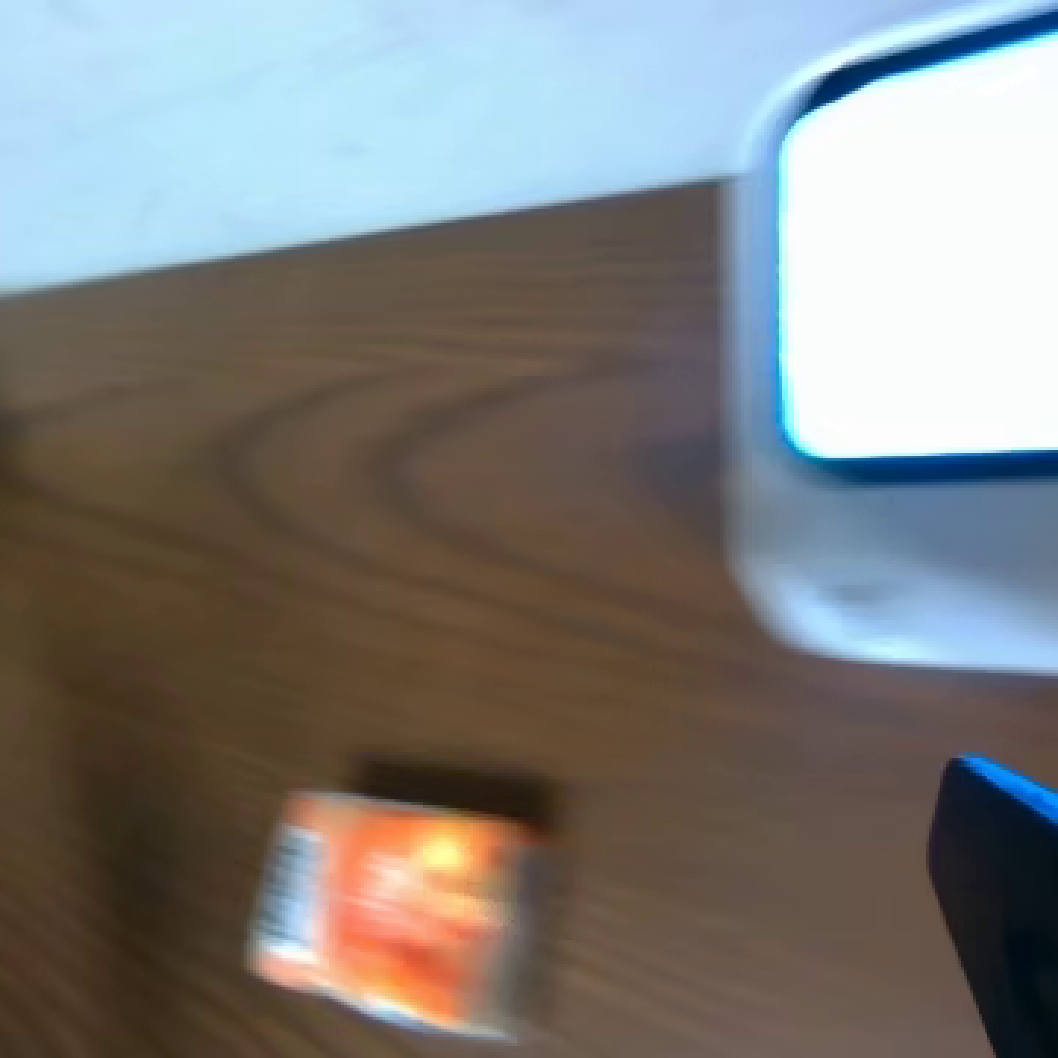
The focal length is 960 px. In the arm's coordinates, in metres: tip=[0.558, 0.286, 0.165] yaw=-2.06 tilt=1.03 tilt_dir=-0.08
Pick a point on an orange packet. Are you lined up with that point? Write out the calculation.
Orange packet: pixel (395, 894)
Where the gripper would land if lowered vertically: (817, 958)
Offset right in the image ≈ -0.099 m
Offset up in the image ≈ 0.016 m
Image right, in the arm's axes = (cos(yaw), sin(yaw)) = (cos(-2.06), sin(-2.06)) = (-0.470, -0.883)
Image up, in the arm's axes = (-sin(yaw), cos(yaw)) = (0.883, -0.470)
Move = offset right * image right + offset up * image up = -0.099 * (-0.470, -0.883) + 0.016 * (0.883, -0.470) = (0.061, 0.080) m
Goal = tip + move = (0.558, 0.286) + (0.061, 0.080) = (0.619, 0.366) m
Length of the move = sqrt(0.061^2 + 0.080^2) = 0.101 m
Lined up (within 0.02 m)? 0.101 >= 0.02, so no
